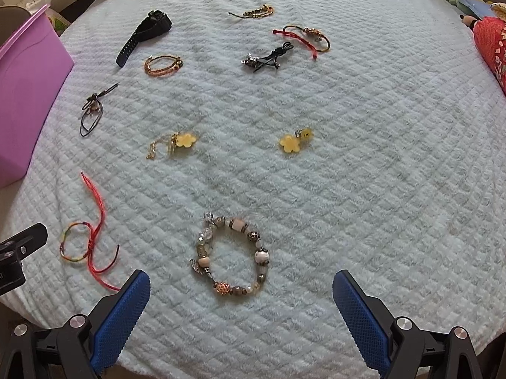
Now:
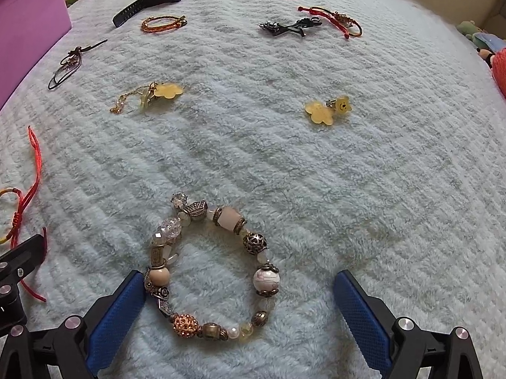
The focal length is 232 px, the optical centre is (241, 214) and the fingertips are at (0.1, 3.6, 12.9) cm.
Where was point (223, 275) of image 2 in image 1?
[238, 256]
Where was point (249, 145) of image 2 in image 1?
[245, 177]
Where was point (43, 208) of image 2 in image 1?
[110, 231]
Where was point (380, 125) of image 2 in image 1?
[336, 142]
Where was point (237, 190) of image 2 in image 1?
[241, 206]
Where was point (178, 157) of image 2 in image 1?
[203, 190]
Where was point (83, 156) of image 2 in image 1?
[137, 194]
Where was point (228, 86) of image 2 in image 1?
[226, 131]
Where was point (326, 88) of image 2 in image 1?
[296, 118]
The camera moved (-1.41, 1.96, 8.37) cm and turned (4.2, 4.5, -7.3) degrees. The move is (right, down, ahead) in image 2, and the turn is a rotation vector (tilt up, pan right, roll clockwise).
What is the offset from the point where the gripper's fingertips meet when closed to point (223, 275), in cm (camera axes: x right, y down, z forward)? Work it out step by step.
In image 1: (238, 256)
Lens distortion: too large to triangulate
Depth ≈ 10.2 cm
Right of the camera = (x - centre x) * depth / focal length = (223 - 241) * 10.2 / 232 = -0.8 cm
Down from the camera = (y - centre y) * depth / focal length = (275 - 214) * 10.2 / 232 = 2.7 cm
From the fingertips = (right, down, depth) - fingertips = (-0.8, 2.7, 10.2) - (0.1, 3.6, 12.9) = (-0.9, -0.9, -2.7) cm
Between the fingers? maybe
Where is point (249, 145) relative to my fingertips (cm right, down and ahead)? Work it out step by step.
In image 1: (245, 177)
Lens distortion: small
With the camera's turn undone = (245, 177) rotated by (-4.2, -4.5, 7.3) degrees = (230, 194)
Parallax in y = 194 - 145 = 49 px
Pixels from centre = 194 - 214 = -20 px
Depth = (focal length * move down - pixels from centre * move ahead) / parallax = (232 * 1.96 - (-20) * 8.37) / 49 = (454.72 - (-167.4)) / 49 = 622.12 / 49 = 12.7 cm
Right of the camera = (x - centre x) * depth / focal length = (249 - 241) * 12.7 / 232 = 0.4 cm
Down from the camera = (y - centre y) * depth / focal length = (145 - 214) * 12.7 / 232 = -3.8 cm
From the fingertips = (right, down, depth) - fingertips = (0.4, -3.8, 12.7) - (0.1, 3.6, 12.9) = (0.3, -7.4, -0.2) cm
Between the fingers? no
